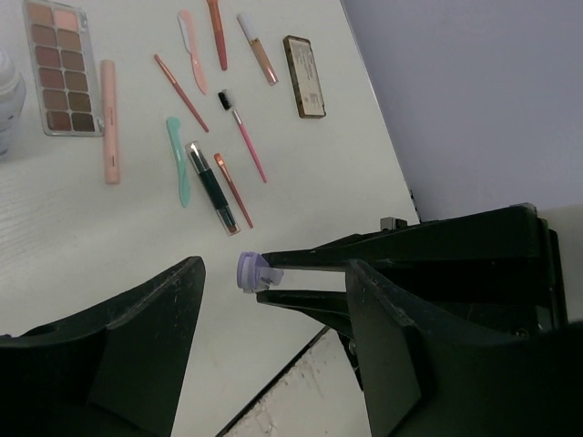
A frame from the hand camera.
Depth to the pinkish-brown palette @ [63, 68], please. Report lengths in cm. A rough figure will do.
About 34 centimeters
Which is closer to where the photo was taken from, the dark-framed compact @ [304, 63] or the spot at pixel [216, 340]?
The spot at pixel [216, 340]
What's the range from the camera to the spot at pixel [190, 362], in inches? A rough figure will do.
About 16 inches
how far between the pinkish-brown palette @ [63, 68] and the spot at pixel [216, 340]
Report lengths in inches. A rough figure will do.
About 13 inches
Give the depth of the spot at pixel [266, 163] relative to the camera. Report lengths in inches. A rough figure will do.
About 20 inches
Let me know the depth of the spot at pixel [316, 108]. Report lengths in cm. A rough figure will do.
About 57 centimeters
